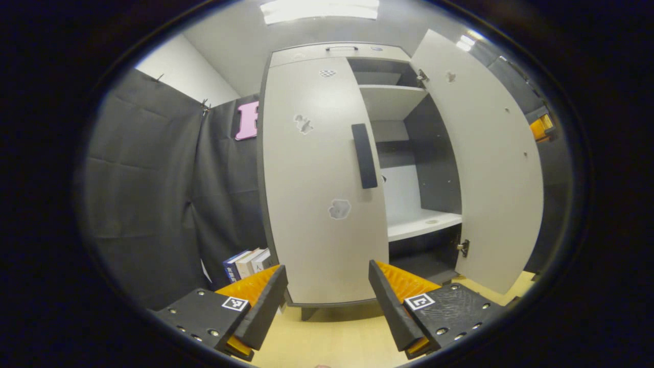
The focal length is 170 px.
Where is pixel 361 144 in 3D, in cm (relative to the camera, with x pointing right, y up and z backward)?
(6.6, 9.0, -29.3)

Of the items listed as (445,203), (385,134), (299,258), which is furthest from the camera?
(385,134)

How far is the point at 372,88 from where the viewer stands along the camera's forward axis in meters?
0.37

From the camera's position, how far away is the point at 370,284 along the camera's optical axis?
303 millimetres

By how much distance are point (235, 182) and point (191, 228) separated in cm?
43.6

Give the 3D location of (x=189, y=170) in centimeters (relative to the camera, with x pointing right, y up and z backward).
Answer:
(-83.3, 11.2, -73.7)

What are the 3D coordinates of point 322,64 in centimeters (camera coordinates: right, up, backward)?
(-1.1, 40.8, -35.2)

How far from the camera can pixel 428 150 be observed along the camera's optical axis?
479 millimetres

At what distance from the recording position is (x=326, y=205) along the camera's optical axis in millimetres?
328

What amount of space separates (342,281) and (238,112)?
1.14 metres

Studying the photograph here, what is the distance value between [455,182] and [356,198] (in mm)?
316

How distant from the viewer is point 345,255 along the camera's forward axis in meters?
0.32

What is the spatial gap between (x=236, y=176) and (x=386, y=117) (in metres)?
0.83

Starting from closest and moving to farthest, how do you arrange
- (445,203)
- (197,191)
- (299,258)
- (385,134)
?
(299,258), (445,203), (385,134), (197,191)

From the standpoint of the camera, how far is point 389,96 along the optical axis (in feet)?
1.34

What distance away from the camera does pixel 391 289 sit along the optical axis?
0.08 m

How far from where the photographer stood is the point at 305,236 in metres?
0.33

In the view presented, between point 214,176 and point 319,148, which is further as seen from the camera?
point 214,176

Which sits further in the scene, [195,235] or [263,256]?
[195,235]

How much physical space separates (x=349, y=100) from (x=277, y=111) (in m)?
0.18

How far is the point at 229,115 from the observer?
2.758 feet

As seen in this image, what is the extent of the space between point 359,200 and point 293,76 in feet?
1.36

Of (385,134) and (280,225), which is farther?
(385,134)
